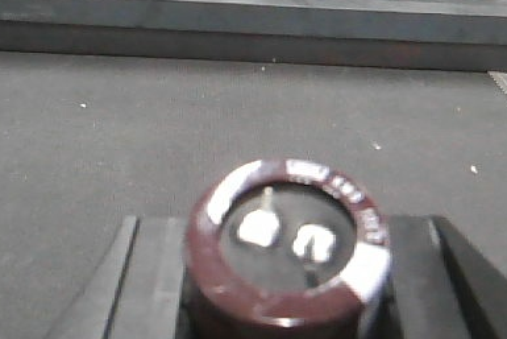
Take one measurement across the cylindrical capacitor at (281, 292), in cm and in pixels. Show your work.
Physical size ≈ 2.6 cm
Endpoints: (190, 292), (381, 292)
Apparent size = 381 - 190 = 191 px
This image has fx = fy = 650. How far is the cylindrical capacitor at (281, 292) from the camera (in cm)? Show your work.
Distance from the camera = focal length × physical size / apparent size = 650 × 2.6 / 191 = 8.8 cm
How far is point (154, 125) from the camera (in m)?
0.67
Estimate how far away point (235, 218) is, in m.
0.09
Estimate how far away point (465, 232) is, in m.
0.56
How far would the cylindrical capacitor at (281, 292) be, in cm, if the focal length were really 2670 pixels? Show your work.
Distance from the camera = focal length × physical size / apparent size = 2670 × 2.6 / 191 = 36.3 cm
